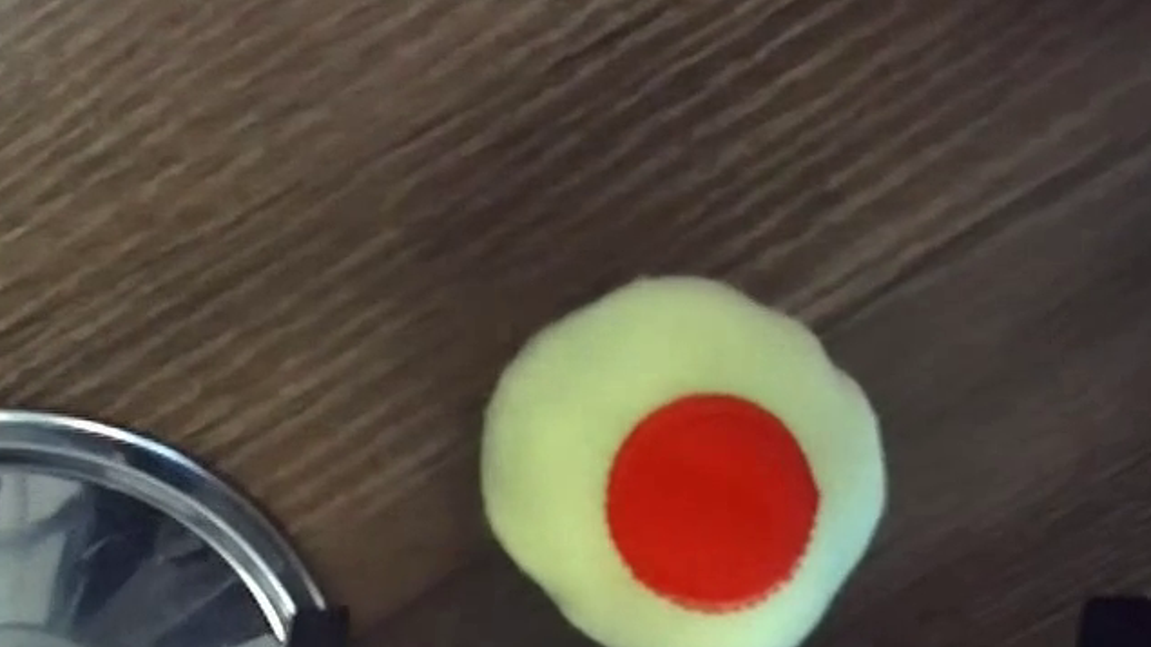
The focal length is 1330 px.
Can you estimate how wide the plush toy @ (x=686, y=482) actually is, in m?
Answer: 0.058 meters
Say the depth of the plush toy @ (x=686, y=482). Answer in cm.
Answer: 18.0 centimeters
